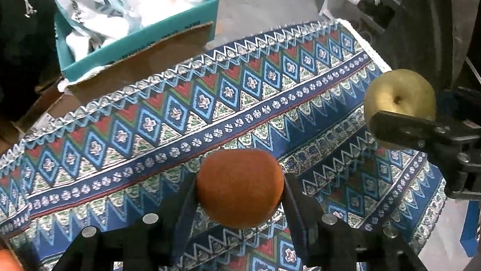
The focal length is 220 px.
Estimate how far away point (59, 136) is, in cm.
19.6
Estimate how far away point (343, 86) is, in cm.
31.4
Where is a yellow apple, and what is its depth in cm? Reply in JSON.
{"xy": [402, 92], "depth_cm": 10.9}
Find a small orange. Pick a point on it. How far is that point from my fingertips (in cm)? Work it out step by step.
Where the fingertips would meet: pixel (238, 178), depth ≈ 13.1 cm
Small orange: pixel (238, 183), depth ≈ 9.6 cm
Forward = object depth − fingertip depth = 9.6 − 13.1 = -3.5 cm
Right of the fingertips ≈ 0.0 cm
Down from the fingertips ≈ -0.6 cm
Straight-line distance = √(forward² + right² + down²) = √((-3.5)² + 0.0² + (-0.6)²) = 3.6 cm
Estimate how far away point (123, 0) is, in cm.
35.1
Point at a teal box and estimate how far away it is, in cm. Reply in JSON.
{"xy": [205, 12], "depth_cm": 40.9}
